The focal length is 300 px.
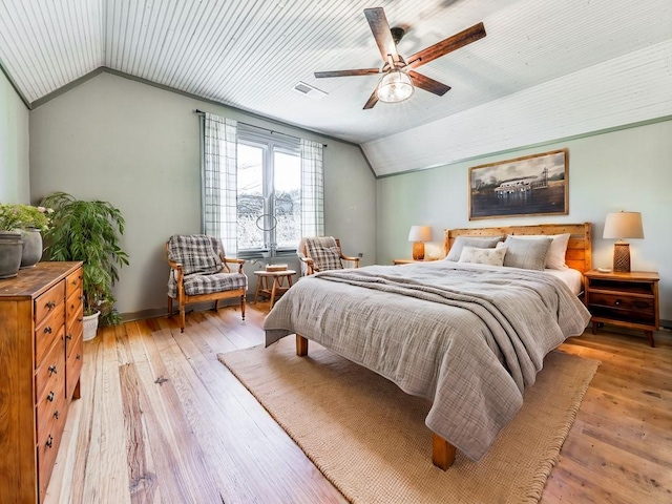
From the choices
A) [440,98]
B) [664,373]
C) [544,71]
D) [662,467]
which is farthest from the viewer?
[440,98]

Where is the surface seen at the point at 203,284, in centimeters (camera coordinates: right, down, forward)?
(-140, 34, 316)

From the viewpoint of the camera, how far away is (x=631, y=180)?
3145mm

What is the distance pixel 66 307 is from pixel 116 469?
33.0 inches

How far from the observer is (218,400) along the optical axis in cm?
183

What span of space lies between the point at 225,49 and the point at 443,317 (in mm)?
3003

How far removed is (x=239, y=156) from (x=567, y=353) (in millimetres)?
4285

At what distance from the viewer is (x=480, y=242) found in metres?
3.75

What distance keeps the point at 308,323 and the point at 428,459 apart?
109cm

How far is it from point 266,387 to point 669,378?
8.92 ft

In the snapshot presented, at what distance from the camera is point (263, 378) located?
2.08 meters

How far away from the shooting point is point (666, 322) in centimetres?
301

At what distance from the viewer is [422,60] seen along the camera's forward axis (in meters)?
2.32

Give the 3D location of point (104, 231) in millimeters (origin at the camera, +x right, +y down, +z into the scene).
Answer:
(-2259, -200, 2936)

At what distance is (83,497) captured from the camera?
1143 millimetres

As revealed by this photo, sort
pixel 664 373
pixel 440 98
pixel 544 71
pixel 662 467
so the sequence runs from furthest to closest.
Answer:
pixel 440 98, pixel 544 71, pixel 664 373, pixel 662 467

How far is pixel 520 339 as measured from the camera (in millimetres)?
1546

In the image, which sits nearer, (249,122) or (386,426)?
(386,426)

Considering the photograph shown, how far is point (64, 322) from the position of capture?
1.50 meters

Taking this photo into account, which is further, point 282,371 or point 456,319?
point 282,371

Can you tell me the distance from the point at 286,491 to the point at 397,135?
4.81 m

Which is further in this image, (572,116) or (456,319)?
(572,116)

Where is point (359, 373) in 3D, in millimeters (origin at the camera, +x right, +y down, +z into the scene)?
(167, 860, 2133)
